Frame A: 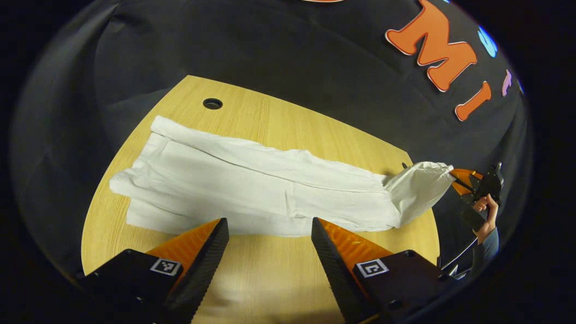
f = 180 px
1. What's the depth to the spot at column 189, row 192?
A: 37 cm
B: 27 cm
B
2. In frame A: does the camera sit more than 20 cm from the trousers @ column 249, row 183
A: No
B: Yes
B
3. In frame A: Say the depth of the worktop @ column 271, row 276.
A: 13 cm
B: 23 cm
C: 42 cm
B
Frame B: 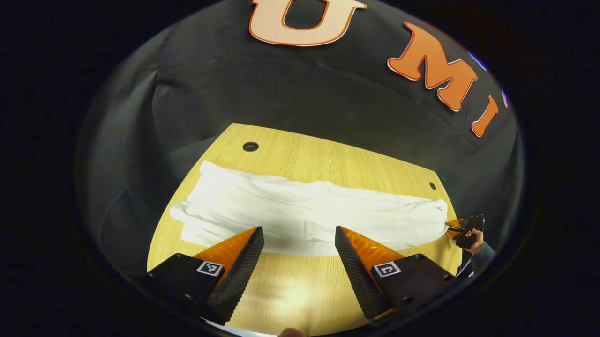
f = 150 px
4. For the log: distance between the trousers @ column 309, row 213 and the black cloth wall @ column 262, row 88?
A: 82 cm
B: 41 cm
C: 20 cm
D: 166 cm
B
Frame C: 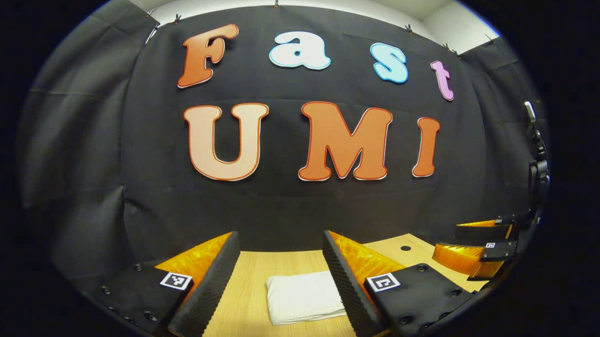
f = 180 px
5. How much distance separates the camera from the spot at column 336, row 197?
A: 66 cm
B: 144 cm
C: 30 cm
A
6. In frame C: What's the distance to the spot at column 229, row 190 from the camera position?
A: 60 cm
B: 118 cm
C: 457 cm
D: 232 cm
A
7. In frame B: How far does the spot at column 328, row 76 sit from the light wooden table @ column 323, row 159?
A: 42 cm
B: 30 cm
B
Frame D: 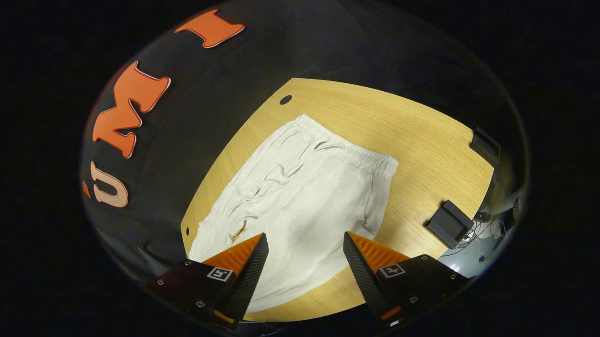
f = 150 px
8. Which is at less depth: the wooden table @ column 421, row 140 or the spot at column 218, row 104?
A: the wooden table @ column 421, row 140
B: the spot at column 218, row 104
A
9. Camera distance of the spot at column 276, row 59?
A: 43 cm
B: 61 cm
A
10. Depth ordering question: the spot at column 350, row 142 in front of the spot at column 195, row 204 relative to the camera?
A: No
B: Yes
B
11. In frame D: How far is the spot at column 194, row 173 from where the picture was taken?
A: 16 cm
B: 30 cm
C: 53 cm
C
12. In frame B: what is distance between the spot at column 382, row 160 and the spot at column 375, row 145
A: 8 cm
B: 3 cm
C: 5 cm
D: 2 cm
A
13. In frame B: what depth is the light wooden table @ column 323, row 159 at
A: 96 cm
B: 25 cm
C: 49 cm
C
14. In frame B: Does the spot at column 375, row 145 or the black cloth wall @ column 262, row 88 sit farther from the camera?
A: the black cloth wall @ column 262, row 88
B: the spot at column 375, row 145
B
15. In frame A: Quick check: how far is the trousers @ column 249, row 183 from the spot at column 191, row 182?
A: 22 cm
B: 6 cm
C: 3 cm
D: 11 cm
D
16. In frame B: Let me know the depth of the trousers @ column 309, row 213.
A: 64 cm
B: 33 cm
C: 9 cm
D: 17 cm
B
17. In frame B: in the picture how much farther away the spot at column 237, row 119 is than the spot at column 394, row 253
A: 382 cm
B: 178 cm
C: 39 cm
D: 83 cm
C
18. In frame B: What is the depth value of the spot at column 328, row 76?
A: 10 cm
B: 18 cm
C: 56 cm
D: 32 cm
D
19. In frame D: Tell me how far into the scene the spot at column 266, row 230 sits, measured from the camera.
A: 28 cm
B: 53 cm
A
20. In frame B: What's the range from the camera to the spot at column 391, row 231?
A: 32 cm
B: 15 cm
A
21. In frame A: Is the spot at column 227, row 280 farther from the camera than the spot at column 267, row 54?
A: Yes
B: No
B
